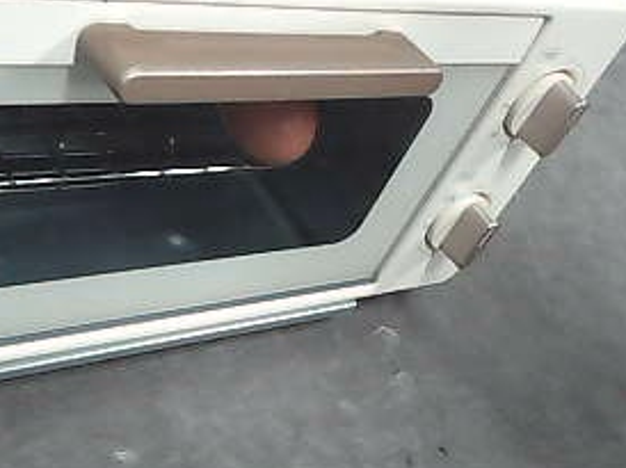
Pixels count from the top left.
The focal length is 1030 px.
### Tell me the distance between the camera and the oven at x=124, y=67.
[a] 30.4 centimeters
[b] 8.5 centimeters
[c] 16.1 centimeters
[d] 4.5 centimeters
[a] 30.4 centimeters

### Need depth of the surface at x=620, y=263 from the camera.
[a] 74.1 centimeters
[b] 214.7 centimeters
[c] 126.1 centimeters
[a] 74.1 centimeters

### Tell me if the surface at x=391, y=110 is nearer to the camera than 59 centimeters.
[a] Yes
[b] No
[a] Yes

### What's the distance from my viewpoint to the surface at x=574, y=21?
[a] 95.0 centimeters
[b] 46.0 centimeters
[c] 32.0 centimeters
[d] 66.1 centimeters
[b] 46.0 centimeters

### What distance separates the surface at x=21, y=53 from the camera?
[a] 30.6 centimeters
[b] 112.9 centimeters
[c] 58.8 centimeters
[a] 30.6 centimeters

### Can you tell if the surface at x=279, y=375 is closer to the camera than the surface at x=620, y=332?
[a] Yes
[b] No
[a] Yes

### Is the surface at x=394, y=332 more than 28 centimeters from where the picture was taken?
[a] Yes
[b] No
[a] Yes

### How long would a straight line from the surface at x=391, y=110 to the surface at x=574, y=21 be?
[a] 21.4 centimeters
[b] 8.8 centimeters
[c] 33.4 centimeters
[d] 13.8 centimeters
[b] 8.8 centimeters

